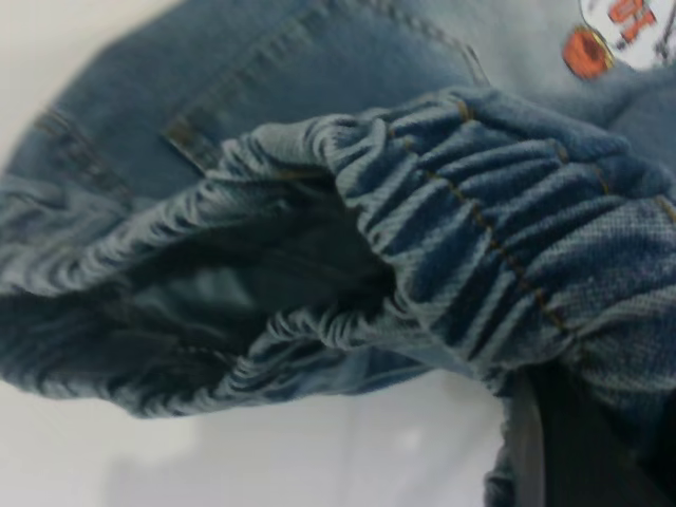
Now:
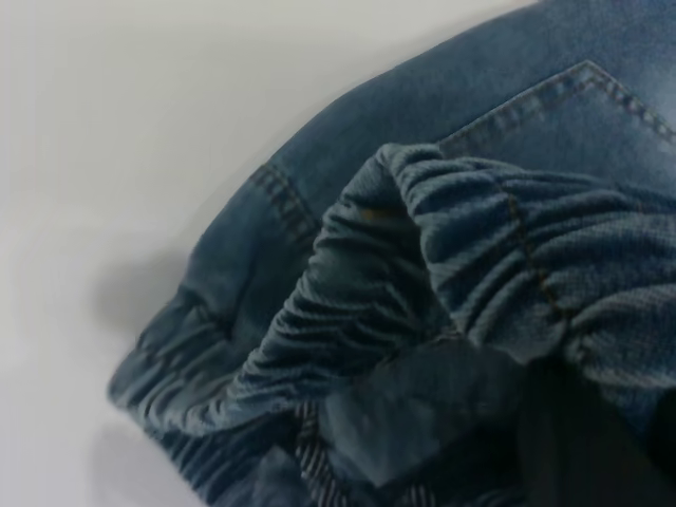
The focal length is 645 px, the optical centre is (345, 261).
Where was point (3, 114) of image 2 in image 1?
out of view
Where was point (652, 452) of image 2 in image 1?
on the gripper
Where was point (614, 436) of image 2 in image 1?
on the gripper
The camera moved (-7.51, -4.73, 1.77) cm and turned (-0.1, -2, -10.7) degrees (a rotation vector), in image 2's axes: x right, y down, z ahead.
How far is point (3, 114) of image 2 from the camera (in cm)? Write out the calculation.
Same point in image 1: out of view, so can't triangulate
Estimated depth: about 23.4 cm
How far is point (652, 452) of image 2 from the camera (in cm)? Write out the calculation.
Same point in image 1: it moves with the camera, so can't triangulate
Estimated depth: about 9.6 cm
